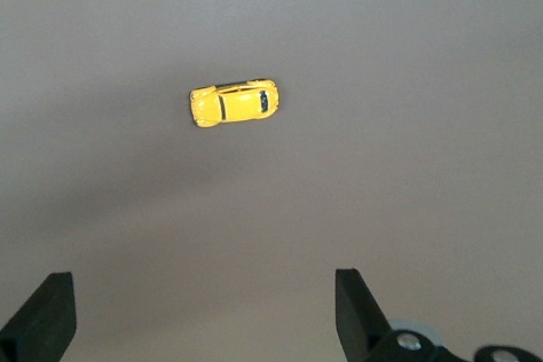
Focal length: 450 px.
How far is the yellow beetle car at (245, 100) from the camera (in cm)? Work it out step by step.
Physical size ≈ 10.6 cm
Opposite edges: (192, 109), (278, 96)
Apparent size = √((278 − 192)² + (109 − 96)²) = 87 px
Depth = focal length × physical size / apparent size = 450 × 10.6 / 87 = 54.8 cm
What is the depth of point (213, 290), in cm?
61.3
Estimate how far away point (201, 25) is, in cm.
53.7
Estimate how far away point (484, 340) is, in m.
0.65
